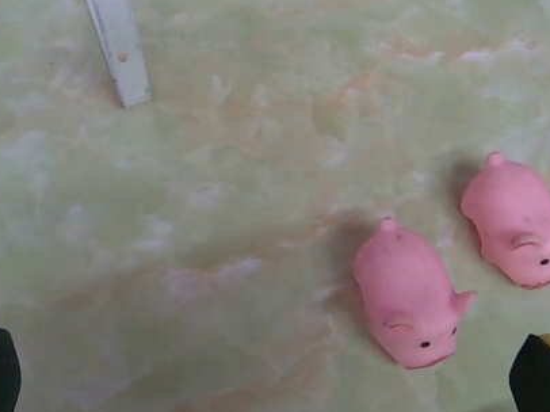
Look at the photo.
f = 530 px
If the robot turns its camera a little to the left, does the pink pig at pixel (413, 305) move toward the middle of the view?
no
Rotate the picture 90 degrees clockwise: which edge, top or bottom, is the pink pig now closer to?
bottom
